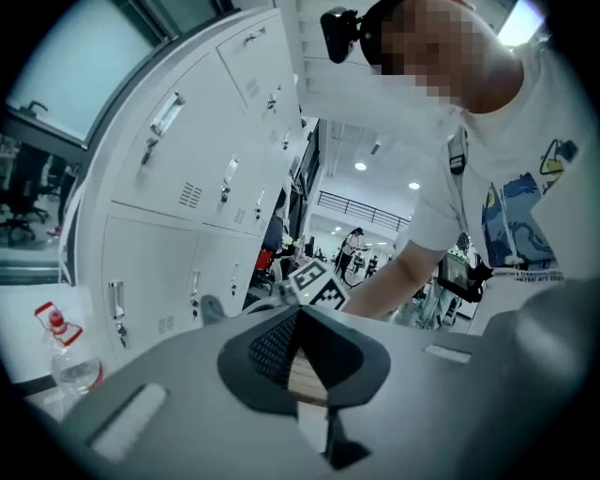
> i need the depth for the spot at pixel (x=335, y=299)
18.8 centimeters
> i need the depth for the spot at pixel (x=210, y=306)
14.2 centimeters
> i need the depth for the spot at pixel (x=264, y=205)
82.4 centimeters
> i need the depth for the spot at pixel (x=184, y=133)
23.8 centimeters
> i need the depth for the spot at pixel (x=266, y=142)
59.5 centimeters
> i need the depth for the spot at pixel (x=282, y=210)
152.9 centimeters
